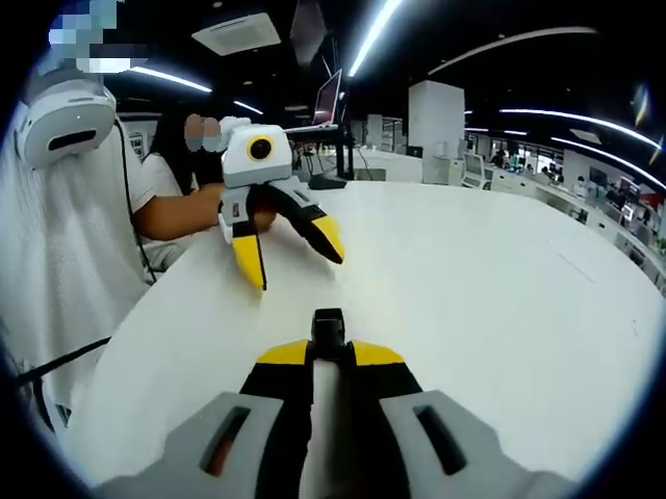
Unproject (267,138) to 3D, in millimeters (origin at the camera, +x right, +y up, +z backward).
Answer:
(-69, 117, -205)

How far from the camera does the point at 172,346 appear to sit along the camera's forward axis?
119 mm

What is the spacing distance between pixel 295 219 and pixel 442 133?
507.0 cm

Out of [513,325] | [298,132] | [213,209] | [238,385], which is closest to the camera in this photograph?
[238,385]

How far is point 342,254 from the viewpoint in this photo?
19.6 centimetres

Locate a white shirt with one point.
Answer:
(57, 260)

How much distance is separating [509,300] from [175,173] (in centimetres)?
106.9

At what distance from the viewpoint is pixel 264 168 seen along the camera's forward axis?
0.221 m

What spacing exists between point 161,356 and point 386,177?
2201 mm

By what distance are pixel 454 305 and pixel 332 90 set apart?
2.944 feet

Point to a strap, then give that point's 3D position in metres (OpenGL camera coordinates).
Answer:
(328, 324), at (-0.003, -0.050, -0.140)

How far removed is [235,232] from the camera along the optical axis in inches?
7.20

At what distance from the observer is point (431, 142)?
4.032 m

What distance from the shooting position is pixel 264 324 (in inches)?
5.85

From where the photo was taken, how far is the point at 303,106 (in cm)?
480.6

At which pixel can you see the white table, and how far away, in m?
[479, 301], 0.158 m

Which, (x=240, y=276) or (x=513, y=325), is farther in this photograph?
(x=240, y=276)

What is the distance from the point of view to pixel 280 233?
299mm

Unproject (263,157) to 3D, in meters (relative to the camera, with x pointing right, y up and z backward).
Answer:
(-0.074, 0.099, -0.213)

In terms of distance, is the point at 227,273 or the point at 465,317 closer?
the point at 465,317
